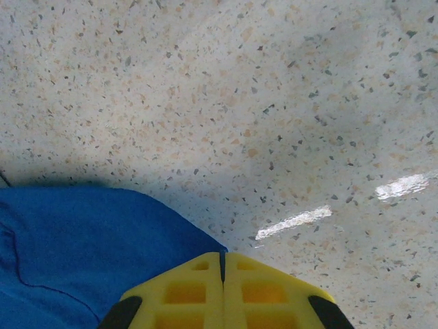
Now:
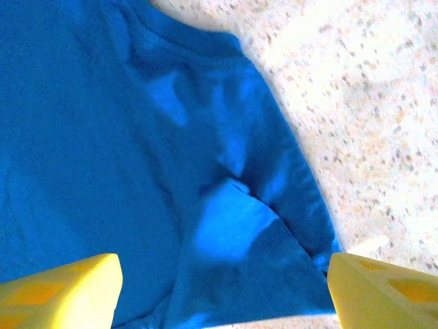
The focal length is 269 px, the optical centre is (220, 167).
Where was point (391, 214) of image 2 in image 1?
[418, 282]
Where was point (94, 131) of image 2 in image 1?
out of view
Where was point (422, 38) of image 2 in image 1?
out of view
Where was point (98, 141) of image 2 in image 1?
out of view
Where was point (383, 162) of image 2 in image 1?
[423, 213]
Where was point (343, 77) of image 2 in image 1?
[385, 74]
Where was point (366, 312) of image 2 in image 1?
on the gripper
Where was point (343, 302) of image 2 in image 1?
on the gripper
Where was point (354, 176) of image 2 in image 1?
[374, 227]
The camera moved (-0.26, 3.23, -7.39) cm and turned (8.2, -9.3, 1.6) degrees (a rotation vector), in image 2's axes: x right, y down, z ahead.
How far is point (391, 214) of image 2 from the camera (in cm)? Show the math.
Same point in image 1: (418, 282)
Lens distortion: small
Without the rotation = (418, 282) rotated by (-8.2, 9.3, -1.6) degrees = (522, 347)
Disparity in y = 347 - 214 = 133 px
Pixels from centre = 347 - 167 = 180 px
Depth = (focal length × move down - pixels from centre × move ahead) / disparity = (269 × 3.23 - 180 × (-7.39)) / 133 = (868.87 - (-1330.2)) / 133 = 2199.07 / 133 = 16.5 cm
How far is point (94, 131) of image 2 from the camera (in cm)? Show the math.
Same point in image 1: out of view, so can't triangulate
Estimated depth ≈ 26.2 cm
